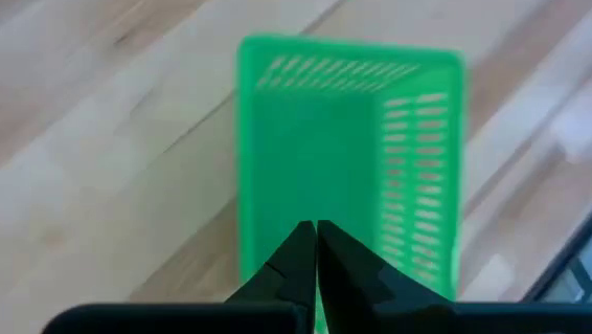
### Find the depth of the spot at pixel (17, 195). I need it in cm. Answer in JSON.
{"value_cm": 15.5}

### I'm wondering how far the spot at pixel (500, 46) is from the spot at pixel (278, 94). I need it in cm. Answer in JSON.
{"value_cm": 17.6}

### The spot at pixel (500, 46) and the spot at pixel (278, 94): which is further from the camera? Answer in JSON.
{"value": "spot at pixel (500, 46)"}

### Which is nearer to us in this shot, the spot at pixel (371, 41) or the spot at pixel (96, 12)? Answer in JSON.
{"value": "spot at pixel (96, 12)"}

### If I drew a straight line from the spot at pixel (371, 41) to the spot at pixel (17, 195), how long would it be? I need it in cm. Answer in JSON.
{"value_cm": 21.1}

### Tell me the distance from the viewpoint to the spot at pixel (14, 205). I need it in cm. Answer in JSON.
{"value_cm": 15.5}

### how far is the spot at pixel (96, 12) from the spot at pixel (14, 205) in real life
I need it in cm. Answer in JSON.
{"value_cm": 10.1}

